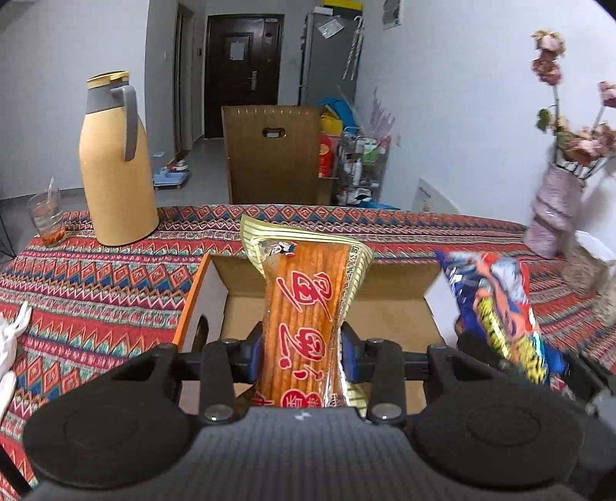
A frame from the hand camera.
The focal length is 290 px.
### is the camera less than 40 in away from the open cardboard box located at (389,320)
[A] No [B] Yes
[B]

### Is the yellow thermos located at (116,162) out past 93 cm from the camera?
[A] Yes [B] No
[B]

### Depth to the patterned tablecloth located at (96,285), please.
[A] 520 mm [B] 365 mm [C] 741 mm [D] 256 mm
[B]

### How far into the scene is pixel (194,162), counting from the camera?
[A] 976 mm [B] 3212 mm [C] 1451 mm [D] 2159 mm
[B]

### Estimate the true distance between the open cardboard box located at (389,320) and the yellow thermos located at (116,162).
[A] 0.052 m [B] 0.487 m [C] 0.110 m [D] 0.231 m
[B]

